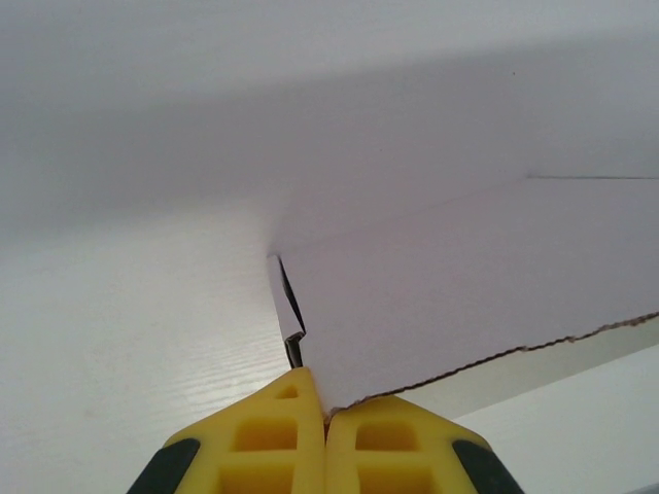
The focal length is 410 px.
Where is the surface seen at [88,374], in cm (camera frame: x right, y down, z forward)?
(-11.6, 6.2, 19.5)

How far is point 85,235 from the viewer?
0.186 m

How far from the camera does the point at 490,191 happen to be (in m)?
0.218

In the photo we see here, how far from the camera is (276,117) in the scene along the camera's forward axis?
194mm

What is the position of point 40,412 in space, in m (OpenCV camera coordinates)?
(-0.139, 0.080, 0.194)

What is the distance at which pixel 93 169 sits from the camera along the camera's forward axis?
182 mm

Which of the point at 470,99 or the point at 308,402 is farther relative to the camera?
the point at 470,99

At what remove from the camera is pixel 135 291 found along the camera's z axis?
194 mm

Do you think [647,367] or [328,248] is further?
[647,367]

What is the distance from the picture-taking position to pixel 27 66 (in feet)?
0.562

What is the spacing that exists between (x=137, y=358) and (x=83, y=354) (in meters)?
0.025

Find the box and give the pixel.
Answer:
(463, 288)

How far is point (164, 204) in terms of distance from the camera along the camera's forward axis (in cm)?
19.0

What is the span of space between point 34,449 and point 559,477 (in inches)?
12.16

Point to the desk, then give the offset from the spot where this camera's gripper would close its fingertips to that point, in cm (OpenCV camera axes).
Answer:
[113, 340], offset (-10.5, 1.1, 10.2)

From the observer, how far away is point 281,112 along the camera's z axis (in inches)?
7.62

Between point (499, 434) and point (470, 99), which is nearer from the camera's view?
point (470, 99)

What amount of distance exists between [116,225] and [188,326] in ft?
0.194

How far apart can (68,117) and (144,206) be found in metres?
0.049
